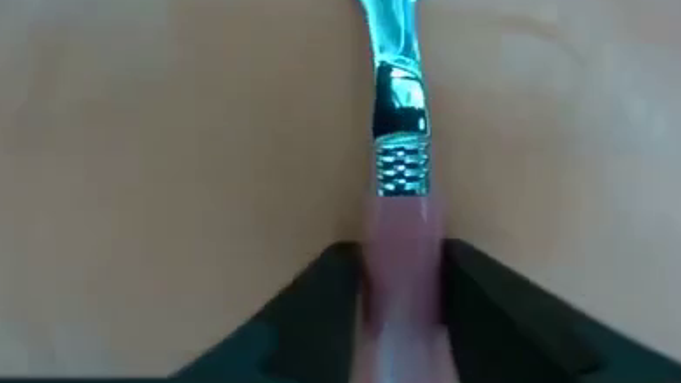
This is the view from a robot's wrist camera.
Question: Estimate the distance that separates the spot at (457, 117) and the spot at (627, 33).
a: 18 mm
b: 66 mm
c: 35 mm
Answer: c

Question: So is the spot at (627, 33) further from the camera than 77 mm, would you say?
a: Yes
b: No
Answer: a

Question: How far back from the lens is the spot at (345, 126)?
a: 342 mm
b: 99 mm
c: 184 mm
d: 636 mm
Answer: b

Question: What's nearer the camera in this picture, the spot at (82, 63) or the spot at (634, 326)?
a: the spot at (82, 63)
b: the spot at (634, 326)
Answer: a

Question: The spot at (457, 117) is how far from the camera?
a: 375 mm
b: 157 mm
c: 102 mm
d: 243 mm
Answer: c

